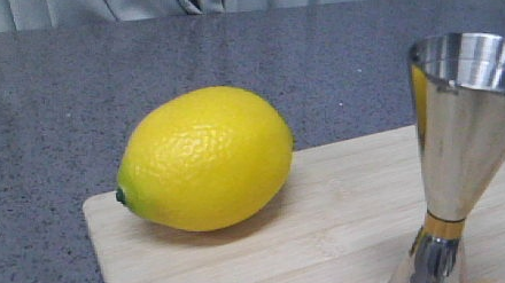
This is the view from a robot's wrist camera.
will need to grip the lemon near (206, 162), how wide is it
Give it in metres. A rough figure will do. 0.07
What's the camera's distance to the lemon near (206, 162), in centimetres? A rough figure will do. 25
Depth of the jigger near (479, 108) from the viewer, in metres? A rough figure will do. 0.16
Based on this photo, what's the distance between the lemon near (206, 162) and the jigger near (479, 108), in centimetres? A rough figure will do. 13
